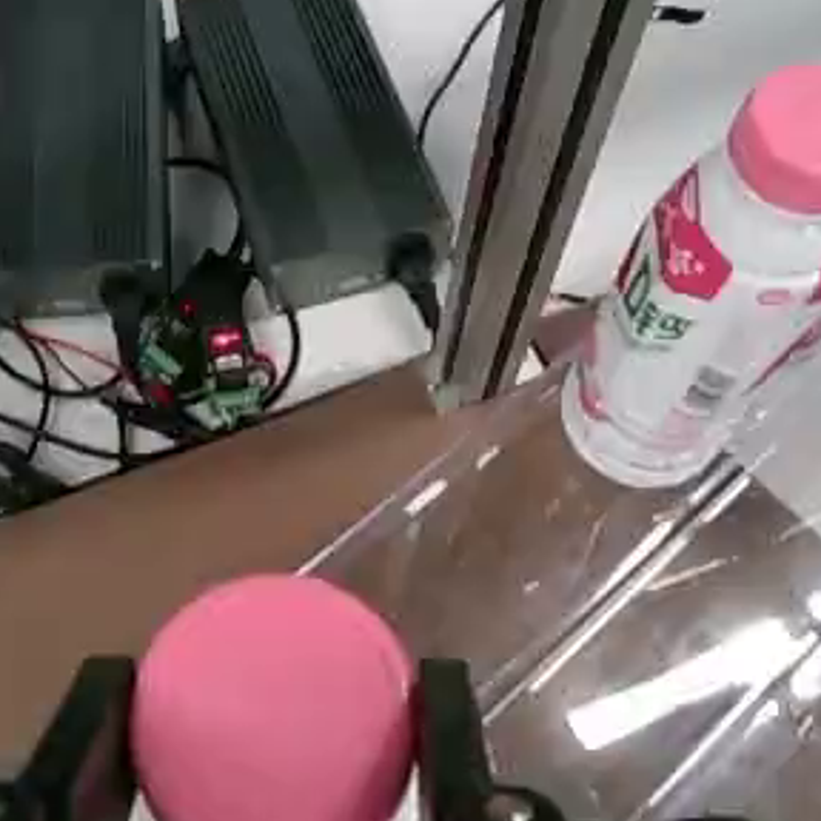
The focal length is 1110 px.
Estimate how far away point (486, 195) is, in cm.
50.7
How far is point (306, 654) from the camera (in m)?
0.144
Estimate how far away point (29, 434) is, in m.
0.670
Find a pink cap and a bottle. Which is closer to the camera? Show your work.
Pink cap: pixel (272, 725), depth ≈ 14.0 cm
Bottle: pixel (742, 240), depth ≈ 31.3 cm
Comparison: 14.0 < 31.3
Closer to the camera: pink cap
